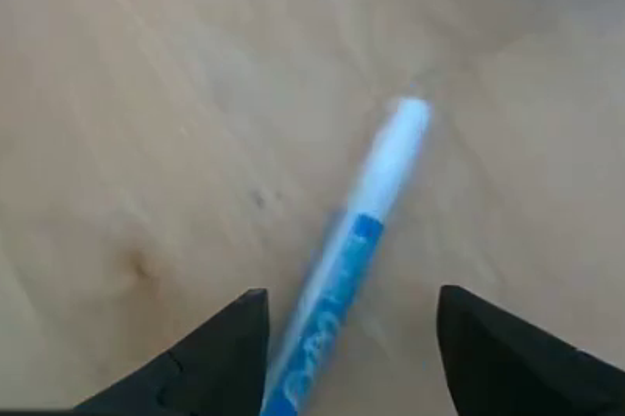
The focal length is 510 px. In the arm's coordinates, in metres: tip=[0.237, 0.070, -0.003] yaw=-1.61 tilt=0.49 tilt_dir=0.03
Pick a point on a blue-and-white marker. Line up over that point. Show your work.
Blue-and-white marker: at (335, 274)
Spot straight below the gripper: (347, 306)
Error right in the picture ~ -0.002 m
Error up in the picture ~ 0.007 m
Picture right, in the arm's axes = (cos(yaw), sin(yaw)) = (cos(-1.61), sin(-1.61)) = (-0.039, -0.999)
Picture up, in the arm's axes = (-sin(yaw), cos(yaw)) = (0.999, -0.039)
Move = error right * picture right + error up * picture up = -0.002 * (-0.039, -0.999) + 0.007 * (0.999, -0.039) = (0.007, 0.002) m
Goal = tip + move = (0.237, 0.070) + (0.007, 0.002) = (0.244, 0.072) m
Distance to move = sqrt(0.007**2 + 0.002**2) = 0.007 m
Lined up before moving (within 0.02 m)? 0.007 < 0.02, so yes
